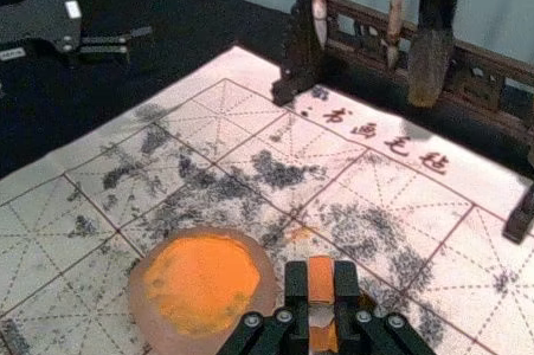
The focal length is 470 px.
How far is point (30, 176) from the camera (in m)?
0.42
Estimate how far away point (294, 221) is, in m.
0.36
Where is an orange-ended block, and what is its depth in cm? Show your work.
Position in the image: (320, 264)
Opposite edges: (320, 256), (320, 302)
Apparent size = 302 − 256 = 46 px
True size ≈ 1.5 cm
Depth = focal length × true size ÷ apparent size = 470 × 1.5 ÷ 46 = 15.3 cm
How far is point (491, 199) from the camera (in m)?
0.36
